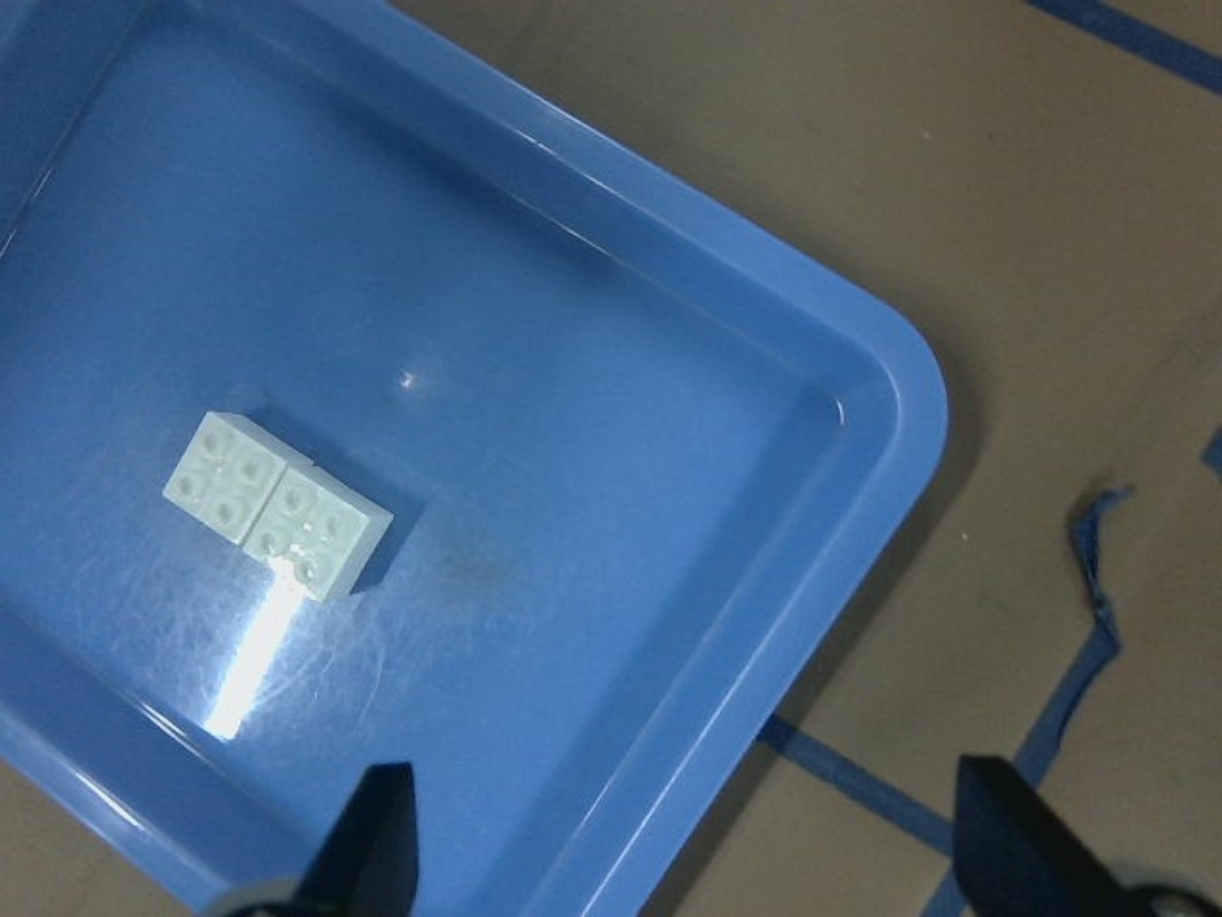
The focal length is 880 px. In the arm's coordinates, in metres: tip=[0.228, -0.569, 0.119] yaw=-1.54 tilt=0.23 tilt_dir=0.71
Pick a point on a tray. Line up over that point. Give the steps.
Tray: at (642, 438)
Spot straight below the gripper: (708, 690)
Error right in the image ≈ -0.020 m
Error up in the image ≈ 0.076 m
Image right, in the arm's axes = (cos(yaw), sin(yaw)) = (cos(-1.54), sin(-1.54)) = (0.031, -1.000)
Image up, in the arm's axes = (-sin(yaw), cos(yaw)) = (1.000, 0.031)
Move = error right × image right + error up × image up = -0.020 × (0.031, -1.000) + 0.076 × (1.000, 0.031) = (0.075, 0.022) m
Goal = tip + move = (0.228, -0.569) + (0.075, 0.022) = (0.303, -0.547) m
Distance to move = √(0.075² + 0.022²) = 0.078 m
Already lined up (within 0.02 m)? 0.078 ≥ 0.02, so no
